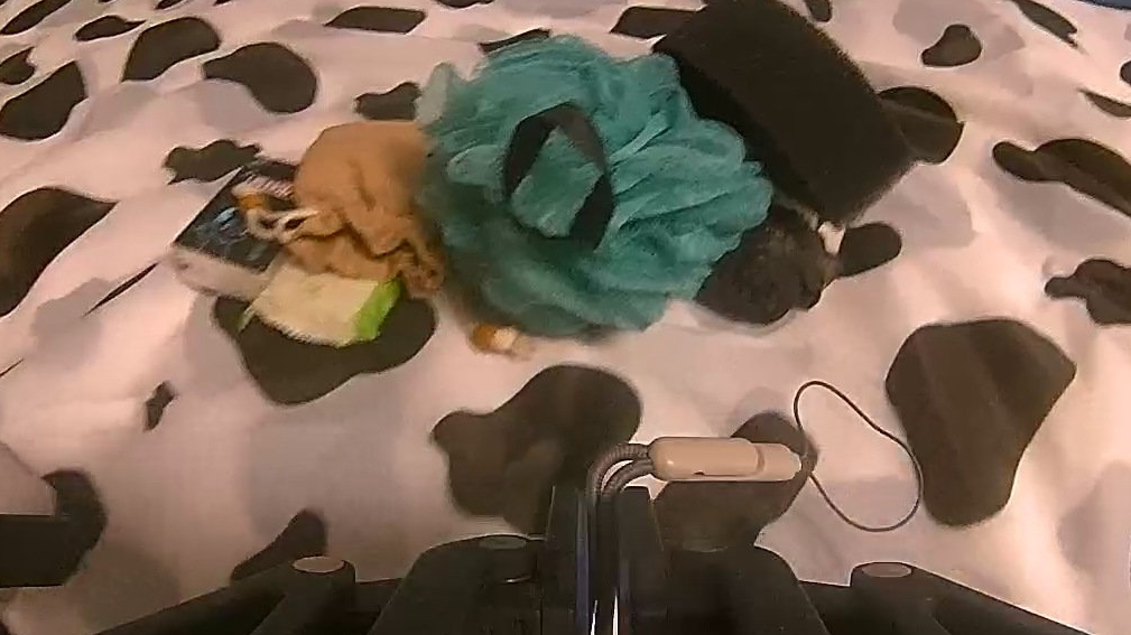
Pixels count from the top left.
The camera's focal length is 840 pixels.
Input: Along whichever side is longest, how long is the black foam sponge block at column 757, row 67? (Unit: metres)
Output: 0.094 m
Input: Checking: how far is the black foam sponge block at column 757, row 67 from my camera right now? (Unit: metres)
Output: 0.280 m
